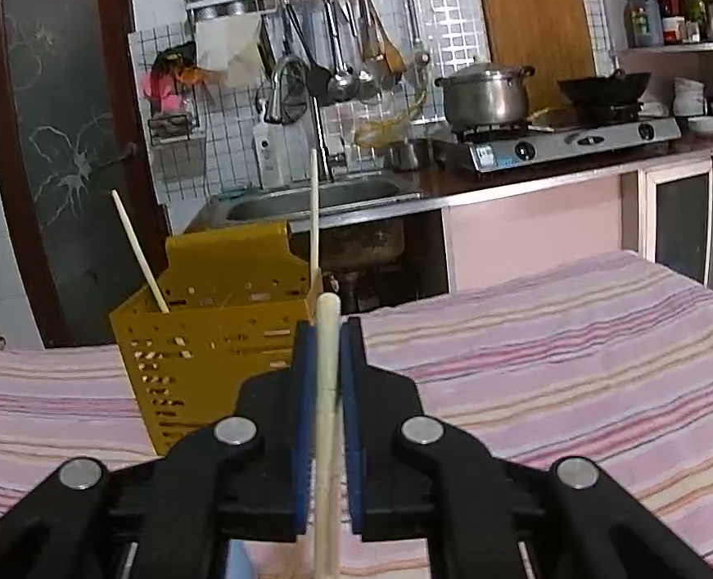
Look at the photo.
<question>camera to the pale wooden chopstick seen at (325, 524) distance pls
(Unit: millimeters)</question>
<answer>110 mm</answer>
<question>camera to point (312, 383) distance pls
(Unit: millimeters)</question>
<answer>103 mm</answer>
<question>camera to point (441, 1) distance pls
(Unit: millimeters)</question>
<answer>1489 mm</answer>
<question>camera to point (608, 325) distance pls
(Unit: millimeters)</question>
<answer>457 mm</answer>
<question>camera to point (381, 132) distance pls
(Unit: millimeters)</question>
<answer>1573 mm</answer>
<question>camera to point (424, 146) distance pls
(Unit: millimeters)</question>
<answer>1554 mm</answer>
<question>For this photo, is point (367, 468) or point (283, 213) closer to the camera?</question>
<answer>point (367, 468)</answer>
